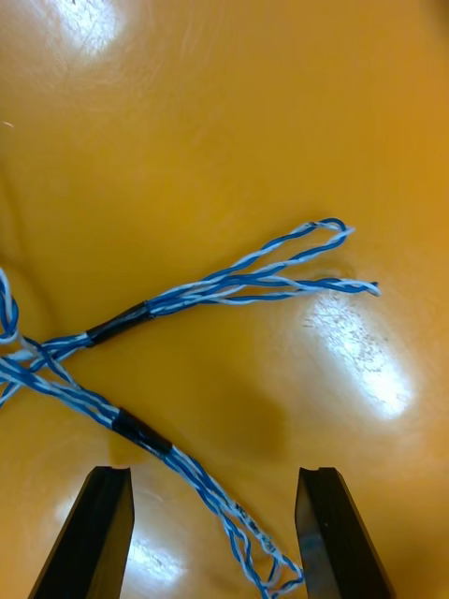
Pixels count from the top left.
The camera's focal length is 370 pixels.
Pixel (359, 421) vs pixel (215, 37), which is nearer the lens? pixel (215, 37)
Depth estimate for pixel (169, 356), please. (Unit: cm) Digits only. 10.2
Guess how far pixel (292, 299) is from the lens. (Unit: cm) Digits only. 10.1
In this picture, how far from the camera is pixel (312, 157) in cm? Digits only. 9.3
For this image, determine the depth of pixel (79, 125). (Unit: cm) Digits only. 8.5
